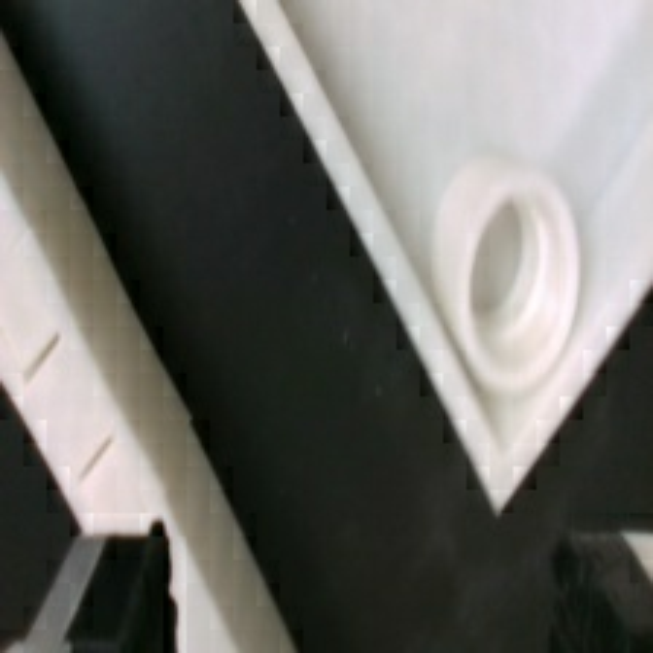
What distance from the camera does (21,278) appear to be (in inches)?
4.45

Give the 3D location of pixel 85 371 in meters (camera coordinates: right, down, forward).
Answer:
(-0.062, 0.007, 0.116)

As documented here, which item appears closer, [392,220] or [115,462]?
[115,462]

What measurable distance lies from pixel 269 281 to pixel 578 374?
0.294 feet

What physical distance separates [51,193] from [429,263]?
10.9 cm

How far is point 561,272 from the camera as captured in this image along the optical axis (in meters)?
0.123

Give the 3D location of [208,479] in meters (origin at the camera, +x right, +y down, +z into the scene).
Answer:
(-0.039, 0.028, 0.146)

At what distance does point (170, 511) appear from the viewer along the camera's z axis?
0.403 feet

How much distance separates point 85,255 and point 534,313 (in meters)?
0.127

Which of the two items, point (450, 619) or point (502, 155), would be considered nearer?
point (502, 155)

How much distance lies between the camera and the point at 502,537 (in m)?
0.162

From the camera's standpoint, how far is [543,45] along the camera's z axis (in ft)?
0.454

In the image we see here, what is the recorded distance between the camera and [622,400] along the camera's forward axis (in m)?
0.157

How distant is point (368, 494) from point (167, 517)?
0.217 feet

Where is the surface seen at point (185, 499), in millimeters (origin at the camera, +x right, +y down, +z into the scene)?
(-41, 28, 131)

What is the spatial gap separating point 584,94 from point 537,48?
0.017m

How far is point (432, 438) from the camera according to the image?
156mm

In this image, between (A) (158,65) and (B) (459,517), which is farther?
(B) (459,517)

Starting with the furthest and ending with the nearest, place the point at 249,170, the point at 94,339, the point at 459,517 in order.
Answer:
the point at 459,517
the point at 249,170
the point at 94,339

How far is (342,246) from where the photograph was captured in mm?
145

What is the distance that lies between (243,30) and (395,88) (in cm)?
4.5

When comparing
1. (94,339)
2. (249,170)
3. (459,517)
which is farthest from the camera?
(459,517)

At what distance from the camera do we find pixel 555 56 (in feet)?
0.457
